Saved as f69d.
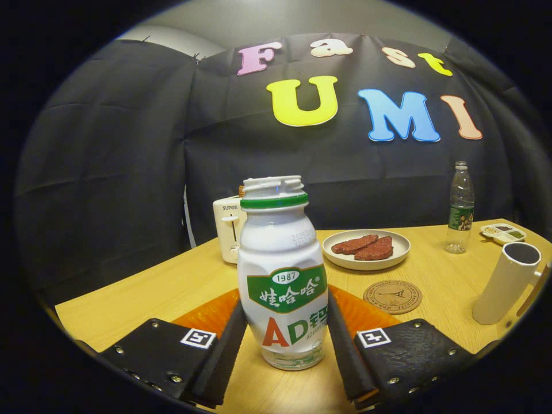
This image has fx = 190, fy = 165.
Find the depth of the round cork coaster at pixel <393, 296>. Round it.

8 inches

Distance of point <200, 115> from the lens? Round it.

30 inches

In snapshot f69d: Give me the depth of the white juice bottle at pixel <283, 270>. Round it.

4 inches

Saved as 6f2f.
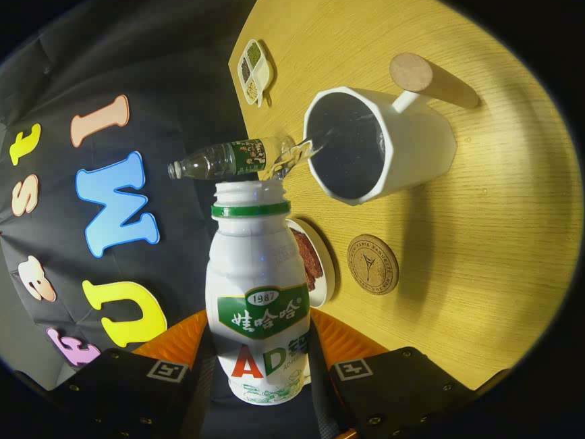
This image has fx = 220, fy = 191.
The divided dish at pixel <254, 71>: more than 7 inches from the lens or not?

yes

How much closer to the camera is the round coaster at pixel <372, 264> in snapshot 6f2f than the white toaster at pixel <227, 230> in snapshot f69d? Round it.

4 inches

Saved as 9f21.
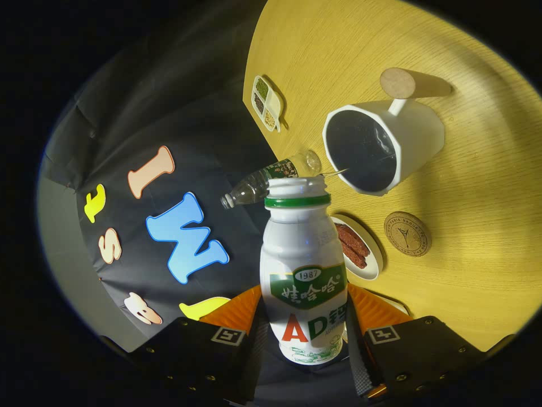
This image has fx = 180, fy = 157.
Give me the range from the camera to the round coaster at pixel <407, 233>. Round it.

9 inches

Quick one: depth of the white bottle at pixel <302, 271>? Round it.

3 inches

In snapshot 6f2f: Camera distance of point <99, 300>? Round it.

17 inches

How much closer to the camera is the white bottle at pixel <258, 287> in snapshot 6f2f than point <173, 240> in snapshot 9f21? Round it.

21 inches

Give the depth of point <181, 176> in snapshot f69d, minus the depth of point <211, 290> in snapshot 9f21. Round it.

8 inches

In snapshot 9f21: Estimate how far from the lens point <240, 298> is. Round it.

4 inches

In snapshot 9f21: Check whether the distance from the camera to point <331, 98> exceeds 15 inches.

no

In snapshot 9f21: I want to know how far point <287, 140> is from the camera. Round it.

18 inches

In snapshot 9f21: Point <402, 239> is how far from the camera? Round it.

10 inches

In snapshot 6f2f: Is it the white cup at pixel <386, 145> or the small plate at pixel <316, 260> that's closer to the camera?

the white cup

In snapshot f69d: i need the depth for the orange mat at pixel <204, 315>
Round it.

3 inches

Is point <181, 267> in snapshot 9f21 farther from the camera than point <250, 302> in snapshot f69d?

yes

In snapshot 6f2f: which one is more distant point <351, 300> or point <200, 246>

point <200, 246>

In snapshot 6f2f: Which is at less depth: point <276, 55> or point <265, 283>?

point <265, 283>

